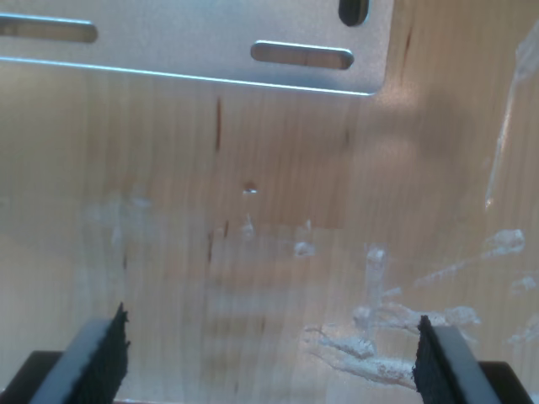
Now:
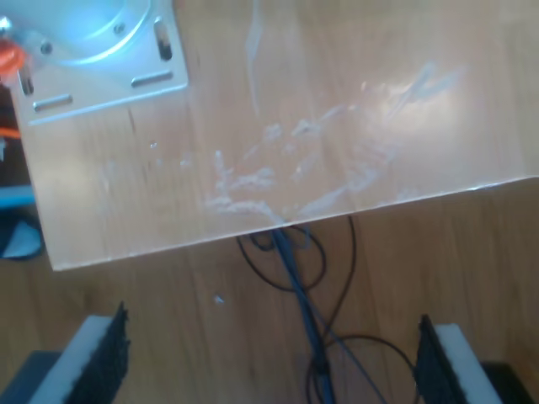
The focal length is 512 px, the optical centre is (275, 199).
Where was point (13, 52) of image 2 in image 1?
out of view
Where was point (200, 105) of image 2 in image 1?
[382, 140]
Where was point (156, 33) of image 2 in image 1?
out of view
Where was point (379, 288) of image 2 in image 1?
hidden
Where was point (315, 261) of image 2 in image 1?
hidden
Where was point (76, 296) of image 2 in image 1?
out of view
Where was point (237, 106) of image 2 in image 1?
[458, 166]
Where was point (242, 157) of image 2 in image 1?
[429, 273]
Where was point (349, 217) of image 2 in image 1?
hidden
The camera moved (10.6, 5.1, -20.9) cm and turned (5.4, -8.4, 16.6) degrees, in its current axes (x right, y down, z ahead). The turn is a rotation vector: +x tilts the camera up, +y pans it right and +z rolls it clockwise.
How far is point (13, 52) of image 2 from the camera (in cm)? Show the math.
Match in image 1: out of view, so can't triangulate
Estimated depth ≈ 36.4 cm
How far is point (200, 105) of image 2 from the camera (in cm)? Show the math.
Match in image 1: (382, 140)
Lens distortion: small
With the camera's turn undone = (382, 140) rotated by (-5.4, 8.4, -16.6) degrees = (446, 147)
Disparity in x = 446 − 200 = 246 px
Pixels from centre = 446 − 275 = 171 px
Depth = (focal length × move right − pixels from centre × move ahead) ÷ disparity = (512 × 10.6 − 171 × (-20.9)) ÷ 246 = (5427.2 − (-3573.9)) ÷ 246 = 9001.1 ÷ 246 = 36.6 cm
